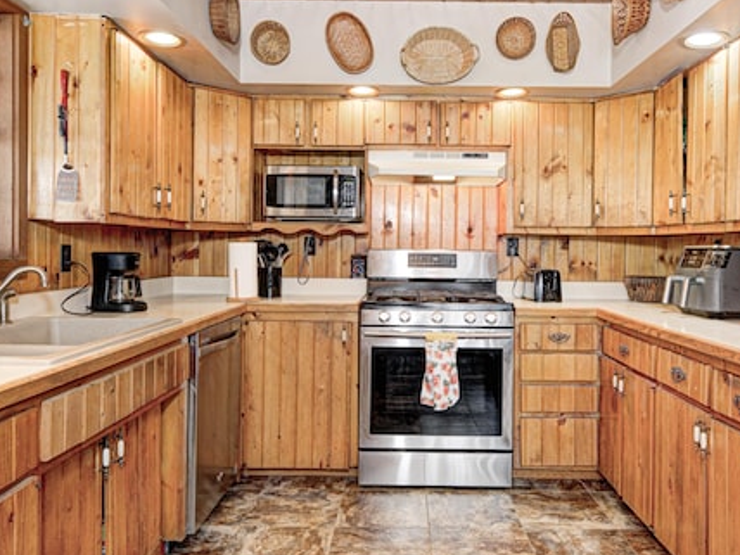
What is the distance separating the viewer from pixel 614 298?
3.68 m

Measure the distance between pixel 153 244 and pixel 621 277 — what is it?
2.90 m

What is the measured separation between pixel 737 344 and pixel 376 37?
93.9 inches

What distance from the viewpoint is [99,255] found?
2.70 meters

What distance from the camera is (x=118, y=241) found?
3166 millimetres

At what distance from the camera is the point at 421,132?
11.2 ft

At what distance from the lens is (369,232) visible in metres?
3.66

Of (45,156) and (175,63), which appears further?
(175,63)

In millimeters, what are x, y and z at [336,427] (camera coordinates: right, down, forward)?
(-175, 811, 3252)

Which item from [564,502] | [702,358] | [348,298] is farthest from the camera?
[348,298]

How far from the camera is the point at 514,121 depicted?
11.2 ft

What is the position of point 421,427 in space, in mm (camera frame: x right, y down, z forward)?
(276, 793, 3146)

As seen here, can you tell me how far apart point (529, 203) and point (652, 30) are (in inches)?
44.5

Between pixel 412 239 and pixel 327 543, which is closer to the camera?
pixel 327 543

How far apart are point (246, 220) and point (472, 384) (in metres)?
1.60

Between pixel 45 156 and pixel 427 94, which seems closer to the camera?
pixel 45 156

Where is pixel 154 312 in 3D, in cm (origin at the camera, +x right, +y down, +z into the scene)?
(-101, 16, 286)

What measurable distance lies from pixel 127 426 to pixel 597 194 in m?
2.71

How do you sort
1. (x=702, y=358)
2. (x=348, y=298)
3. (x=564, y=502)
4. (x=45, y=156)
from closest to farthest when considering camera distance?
1. (x=702, y=358)
2. (x=45, y=156)
3. (x=564, y=502)
4. (x=348, y=298)

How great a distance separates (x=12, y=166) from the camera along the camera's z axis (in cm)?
237

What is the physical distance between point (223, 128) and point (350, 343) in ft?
4.70

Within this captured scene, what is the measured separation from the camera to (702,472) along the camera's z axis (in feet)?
6.68

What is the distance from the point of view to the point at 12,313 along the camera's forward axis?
2.37 m
